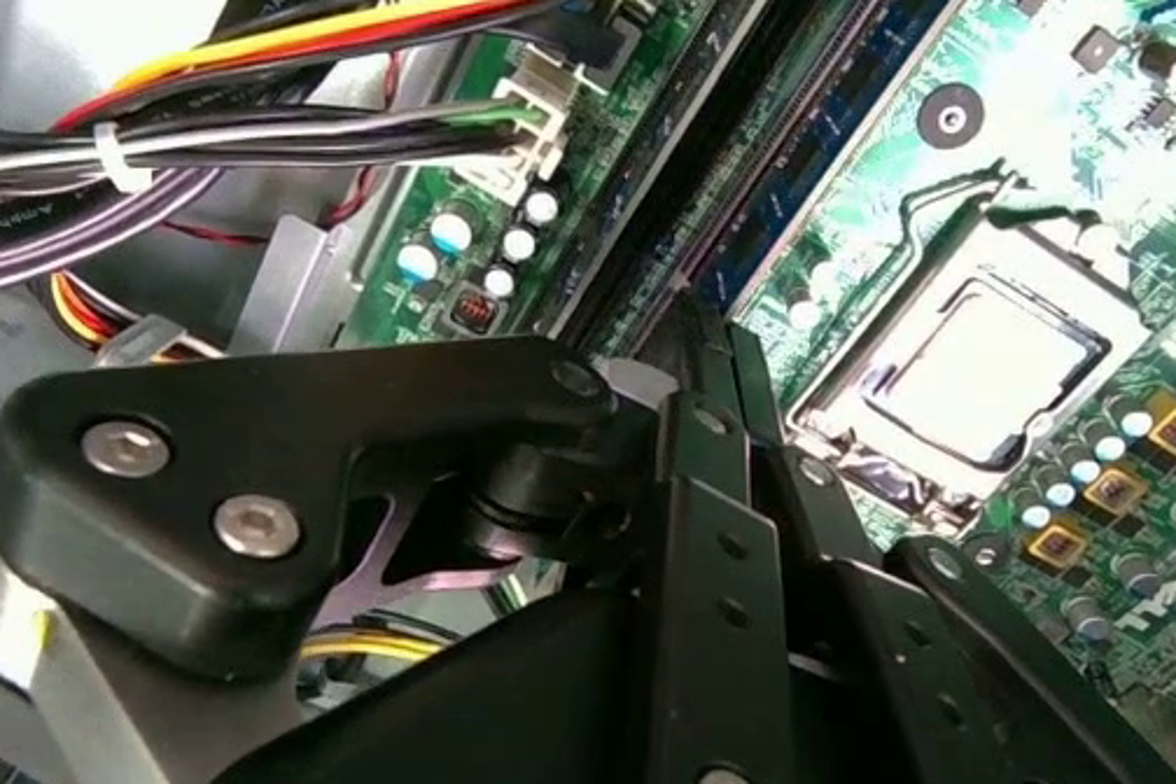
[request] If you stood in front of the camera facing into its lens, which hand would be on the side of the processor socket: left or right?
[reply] left
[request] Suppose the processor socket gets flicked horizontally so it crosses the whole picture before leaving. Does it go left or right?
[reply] left
